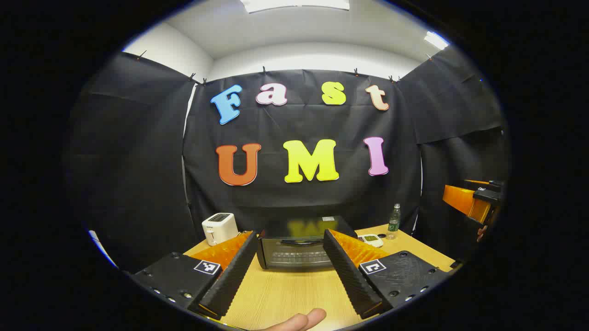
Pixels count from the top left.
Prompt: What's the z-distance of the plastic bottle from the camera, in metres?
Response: 0.505 m.

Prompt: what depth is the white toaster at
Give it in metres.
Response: 0.537 m.

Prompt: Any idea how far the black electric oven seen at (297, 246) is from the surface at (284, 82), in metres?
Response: 1.092 m.

